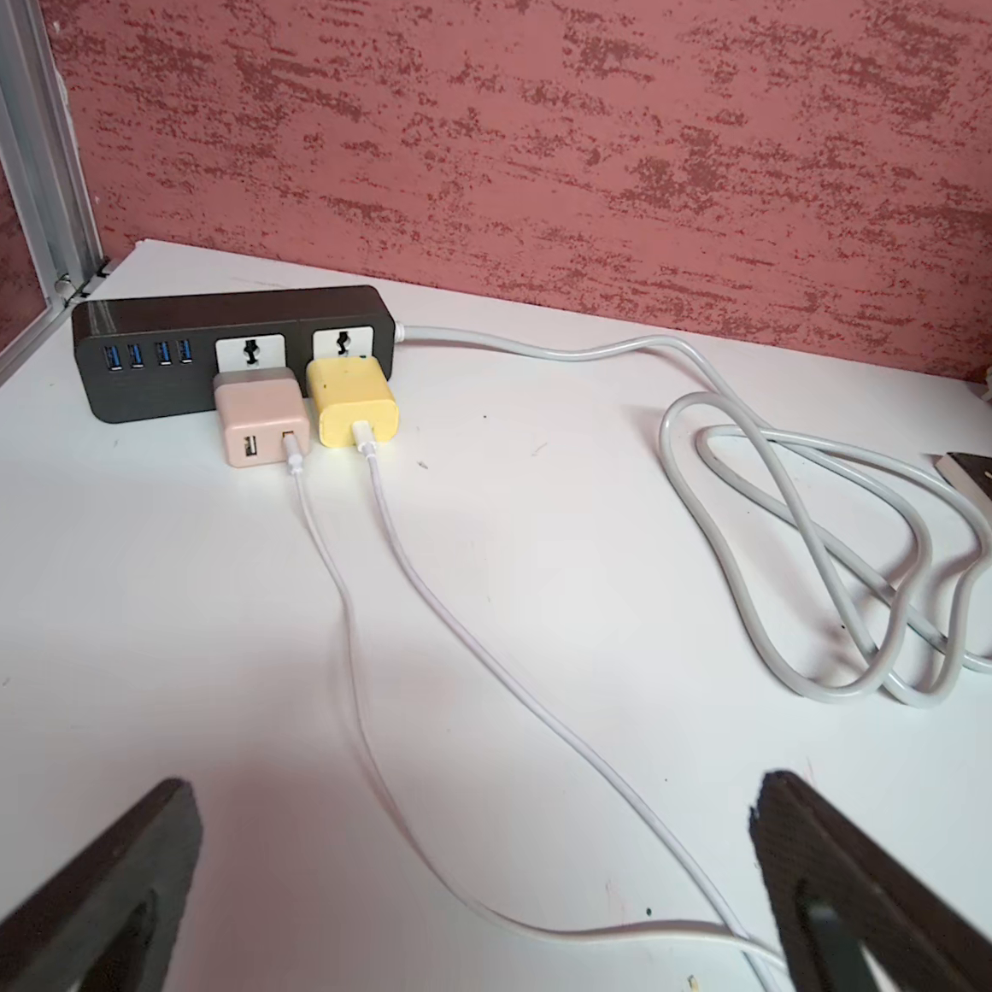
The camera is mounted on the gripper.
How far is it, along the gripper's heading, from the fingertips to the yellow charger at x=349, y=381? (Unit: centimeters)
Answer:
23.7 cm
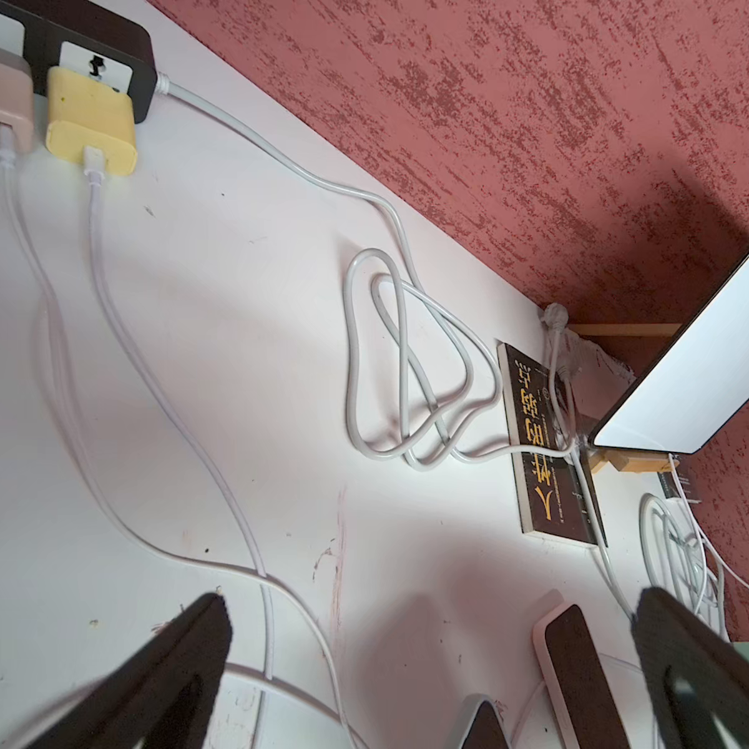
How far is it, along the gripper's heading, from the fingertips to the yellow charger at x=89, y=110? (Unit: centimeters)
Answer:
22.4 cm
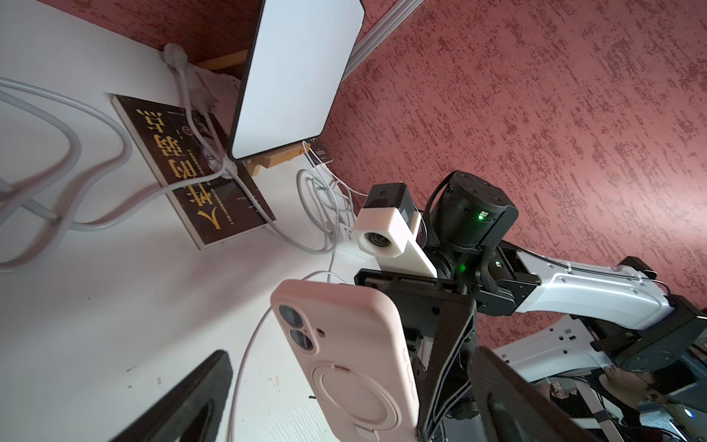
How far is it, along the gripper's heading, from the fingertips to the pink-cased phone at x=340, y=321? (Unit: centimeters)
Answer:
2.5 cm
